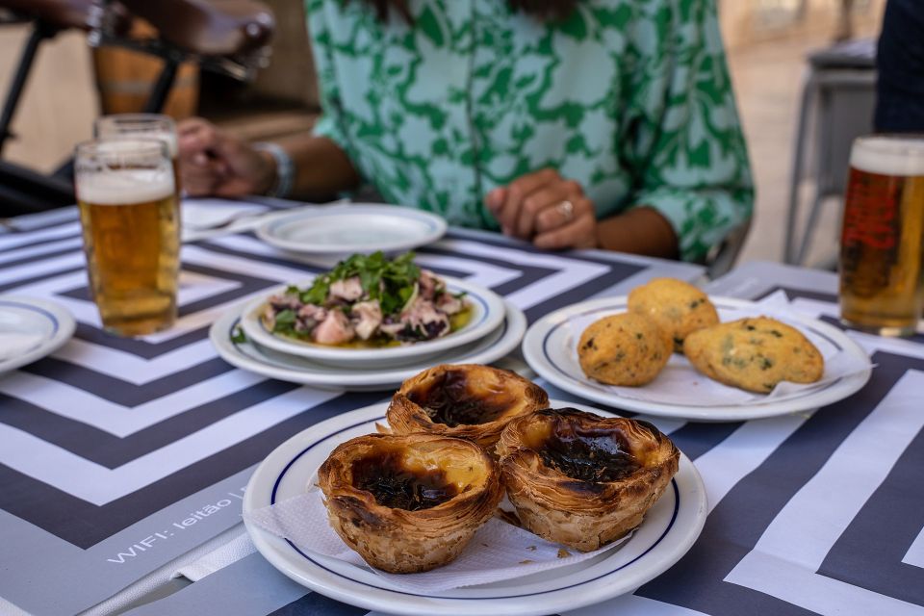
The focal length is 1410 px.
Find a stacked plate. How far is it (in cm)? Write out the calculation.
Pixel: (366, 364)
Edge pixels: (221, 355), (522, 335)
Size in pixels = √((522 - 221)² + (355 - 335)²) = 302 px
Real size ≈ 17.3 cm
Distance = focal length · real size / size in pixels = 1410 · 17.3 / 302 = 80.8 cm
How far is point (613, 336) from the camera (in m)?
0.76
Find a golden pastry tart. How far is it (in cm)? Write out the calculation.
Pixel: (408, 498)
Edge pixels: (325, 500), (502, 494)
Size in pixels = √((502 - 325)² + (500 - 494)²) = 177 px
Real size ≈ 7.5 cm
Distance = focal length · real size / size in pixels = 1410 · 7.5 / 177 = 59.7 cm
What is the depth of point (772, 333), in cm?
76.3
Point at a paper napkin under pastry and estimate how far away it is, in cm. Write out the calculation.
Pixel: (467, 569)
Edge pixels: (244, 517), (626, 540)
Size in pixels = √((626 - 244)² + (540 - 517)²) = 383 px
Real size ≈ 16.5 cm
Distance = focal length · real size / size in pixels = 1410 · 16.5 / 383 = 60.7 cm
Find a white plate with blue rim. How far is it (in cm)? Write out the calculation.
Pixel: (684, 377)
Edge pixels: (523, 354), (866, 380)
Size in pixels = √((866 - 523)² + (380 - 354)²) = 344 px
Real size ≈ 18.8 cm
Distance = focal length · real size / size in pixels = 1410 · 18.8 / 344 = 77.1 cm
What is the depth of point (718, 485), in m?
0.69
